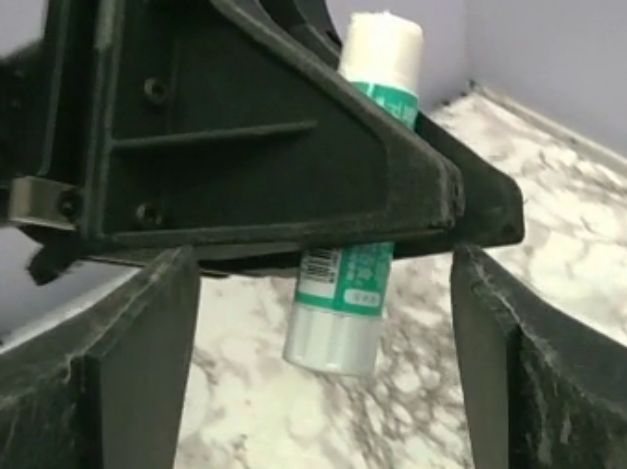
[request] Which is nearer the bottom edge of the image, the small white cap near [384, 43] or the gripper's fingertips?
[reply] The gripper's fingertips
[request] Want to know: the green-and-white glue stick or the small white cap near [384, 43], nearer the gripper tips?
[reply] The green-and-white glue stick
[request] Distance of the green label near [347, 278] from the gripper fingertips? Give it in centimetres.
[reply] Approx. 0.6 cm
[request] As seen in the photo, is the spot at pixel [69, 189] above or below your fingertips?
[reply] Above
